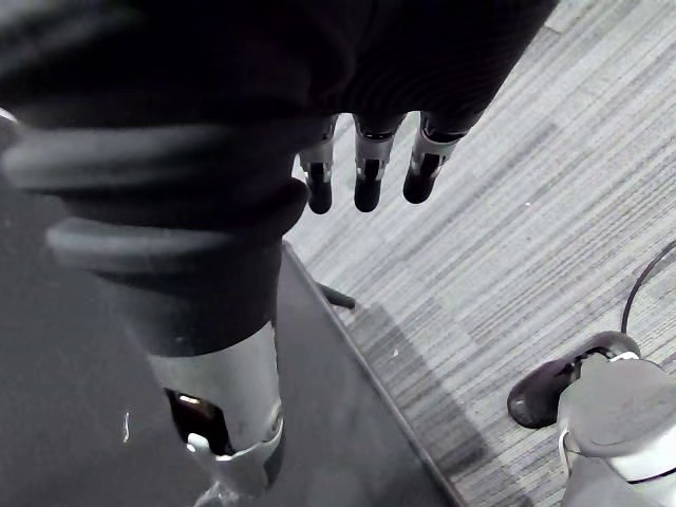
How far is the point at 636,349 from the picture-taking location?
0.42m

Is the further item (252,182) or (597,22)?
(597,22)

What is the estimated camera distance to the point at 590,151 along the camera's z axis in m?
0.49

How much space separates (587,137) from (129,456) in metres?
0.67

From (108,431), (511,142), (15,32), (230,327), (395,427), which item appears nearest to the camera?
(15,32)

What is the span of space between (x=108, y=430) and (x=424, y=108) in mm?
152

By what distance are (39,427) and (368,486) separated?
189 millimetres

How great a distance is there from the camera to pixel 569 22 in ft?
1.76

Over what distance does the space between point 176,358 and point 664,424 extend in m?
0.21

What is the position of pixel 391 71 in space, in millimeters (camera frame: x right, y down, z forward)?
(12, -39, 64)

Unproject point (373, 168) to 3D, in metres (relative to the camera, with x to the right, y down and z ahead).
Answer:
(0.020, -0.046, 0.149)

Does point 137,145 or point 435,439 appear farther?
point 435,439

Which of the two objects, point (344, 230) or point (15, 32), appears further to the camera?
point (344, 230)

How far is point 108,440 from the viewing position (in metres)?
0.12

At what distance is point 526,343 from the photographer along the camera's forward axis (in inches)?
19.29

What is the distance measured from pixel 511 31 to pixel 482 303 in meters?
0.53

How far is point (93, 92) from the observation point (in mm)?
38

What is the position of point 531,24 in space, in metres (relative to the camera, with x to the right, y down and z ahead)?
(0.038, -0.045, 0.059)

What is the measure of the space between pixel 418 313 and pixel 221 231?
1.842 ft

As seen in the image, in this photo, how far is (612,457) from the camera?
0.16 meters

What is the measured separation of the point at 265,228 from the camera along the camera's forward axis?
0.187 feet

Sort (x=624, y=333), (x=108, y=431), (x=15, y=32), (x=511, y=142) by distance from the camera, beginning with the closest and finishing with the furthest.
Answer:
(x=15, y=32) → (x=108, y=431) → (x=624, y=333) → (x=511, y=142)

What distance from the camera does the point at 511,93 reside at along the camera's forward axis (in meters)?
0.56
